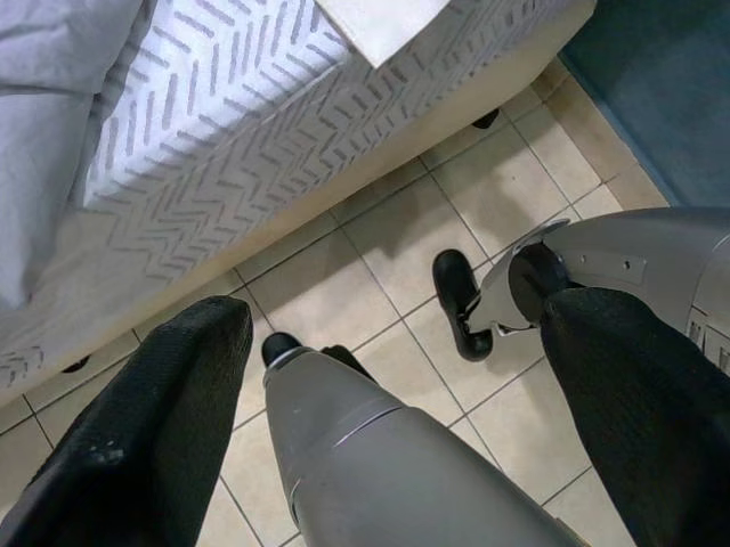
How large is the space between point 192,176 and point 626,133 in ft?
2.237

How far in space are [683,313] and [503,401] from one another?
19.86 inches

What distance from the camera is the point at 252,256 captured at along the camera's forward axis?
71.4 cm

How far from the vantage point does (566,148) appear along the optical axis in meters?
0.786

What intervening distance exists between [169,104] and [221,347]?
0.288 metres

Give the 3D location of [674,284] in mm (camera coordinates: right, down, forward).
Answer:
(182, 6, 274)

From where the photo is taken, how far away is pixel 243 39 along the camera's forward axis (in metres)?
0.319

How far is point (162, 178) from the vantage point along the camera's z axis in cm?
35.0

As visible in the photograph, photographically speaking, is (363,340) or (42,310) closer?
(42,310)

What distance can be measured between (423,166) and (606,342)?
711mm

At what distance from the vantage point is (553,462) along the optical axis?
737 millimetres

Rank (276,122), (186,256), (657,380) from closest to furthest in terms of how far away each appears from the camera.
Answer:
(657,380)
(276,122)
(186,256)

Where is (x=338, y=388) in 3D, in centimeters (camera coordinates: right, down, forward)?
(-1.8, 6.4, 25.7)

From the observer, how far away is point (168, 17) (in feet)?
1.020

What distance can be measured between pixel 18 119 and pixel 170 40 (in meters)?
0.108

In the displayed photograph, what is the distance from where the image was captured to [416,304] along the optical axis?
0.738 meters

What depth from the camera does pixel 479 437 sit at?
0.731 m

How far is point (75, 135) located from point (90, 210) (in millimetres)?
60

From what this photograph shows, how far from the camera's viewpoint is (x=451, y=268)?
0.734 m

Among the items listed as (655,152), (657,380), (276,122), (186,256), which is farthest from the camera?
(655,152)

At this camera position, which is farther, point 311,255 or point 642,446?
point 311,255

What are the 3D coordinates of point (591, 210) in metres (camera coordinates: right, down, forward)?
(0.378, -0.108, 0.785)
